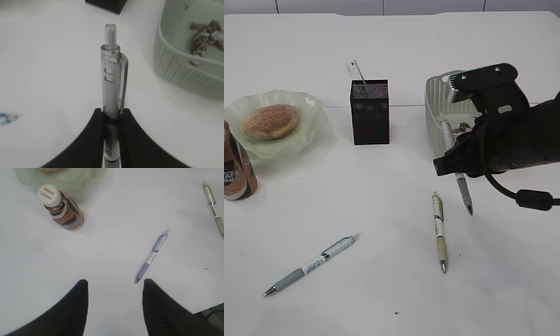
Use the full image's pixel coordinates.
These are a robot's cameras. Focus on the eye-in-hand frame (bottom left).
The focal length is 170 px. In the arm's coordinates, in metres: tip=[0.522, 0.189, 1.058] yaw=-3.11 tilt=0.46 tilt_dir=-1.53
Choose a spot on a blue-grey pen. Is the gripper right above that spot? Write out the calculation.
Blue-grey pen: at (152, 257)
Where the gripper would land: (114, 270)
Error right in the image ~ 0.090 m
Error up in the image ~ 0.032 m
Image right, in the arm's axes = (cos(yaw), sin(yaw)) = (cos(-3.11), sin(-3.11)) = (-1.000, -0.032)
Image up, in the arm's axes = (-sin(yaw), cos(yaw)) = (0.032, -1.000)
Move = error right * image right + error up * image up = 0.090 * (-1.000, -0.032) + 0.032 * (0.032, -1.000) = (-0.089, -0.035) m
Target = tip + move = (0.522, 0.189) + (-0.089, -0.035) = (0.433, 0.154) m
Distance to move = sqrt((-0.089)**2 + (-0.035)**2) = 0.096 m
Lined up (within 0.02 m)? 0.096 >= 0.02, so no
